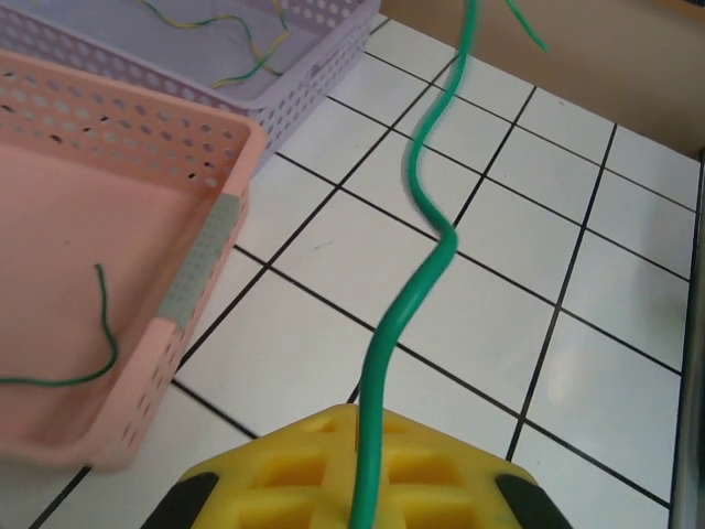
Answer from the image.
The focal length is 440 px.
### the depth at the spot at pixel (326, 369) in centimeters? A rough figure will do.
Somewhere near 28 cm.

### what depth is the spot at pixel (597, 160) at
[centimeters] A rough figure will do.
Maybe 45 cm.

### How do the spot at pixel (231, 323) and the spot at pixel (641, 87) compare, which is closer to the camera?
The spot at pixel (231, 323) is closer.

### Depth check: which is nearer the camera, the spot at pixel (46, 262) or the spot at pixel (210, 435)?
Closer: the spot at pixel (210, 435)

